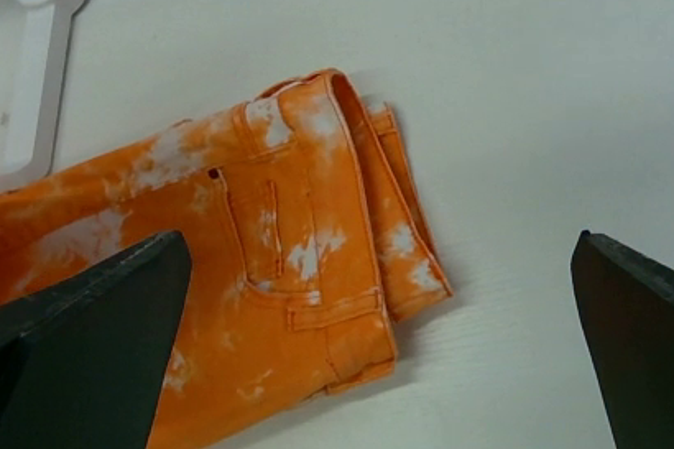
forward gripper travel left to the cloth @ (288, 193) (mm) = 178
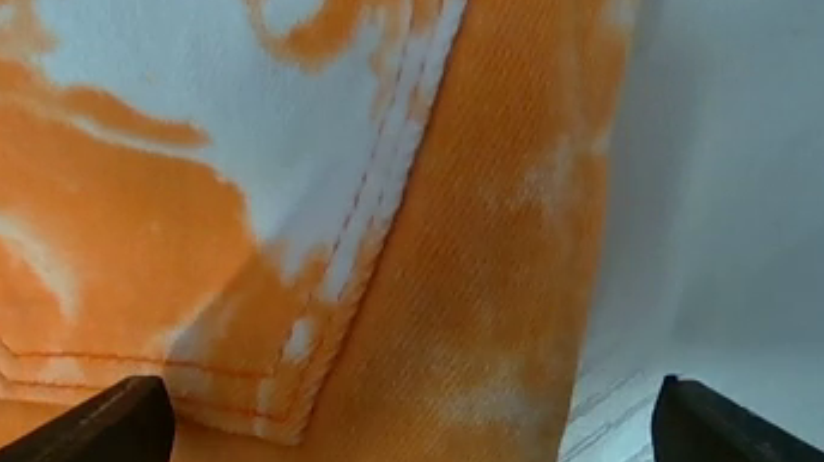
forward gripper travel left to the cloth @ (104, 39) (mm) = 23
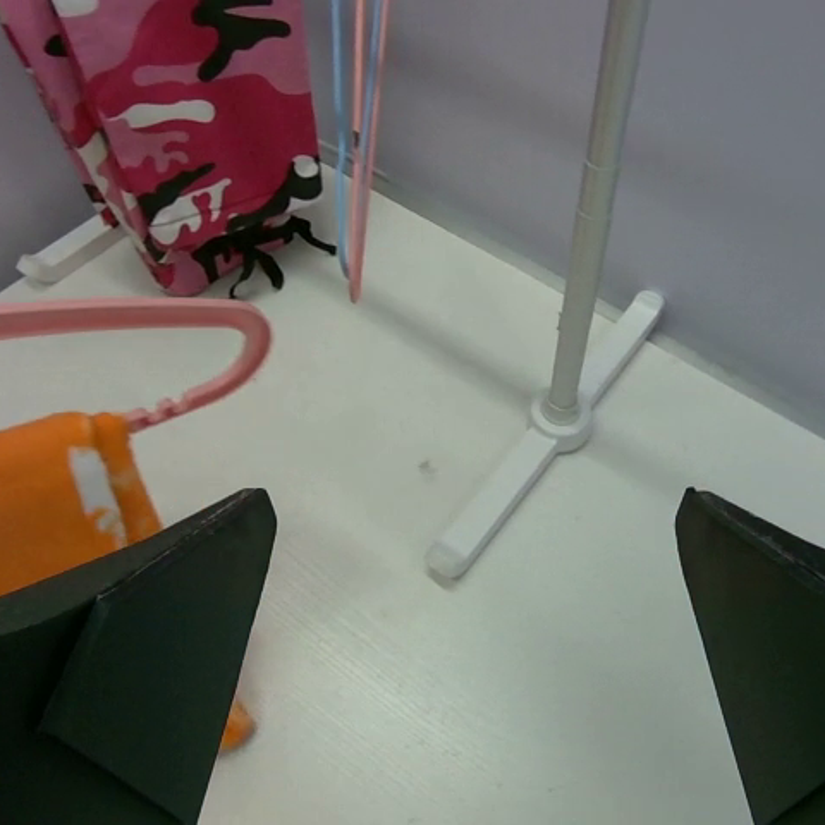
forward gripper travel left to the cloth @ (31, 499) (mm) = 103
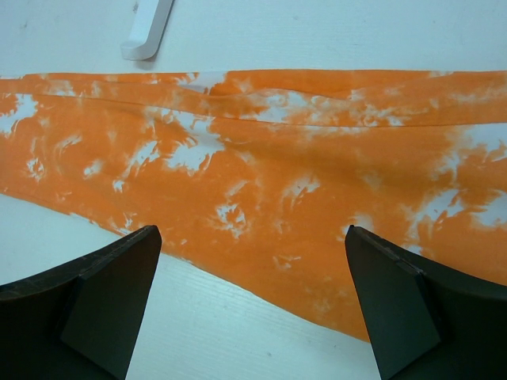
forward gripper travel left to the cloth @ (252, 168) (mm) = 129
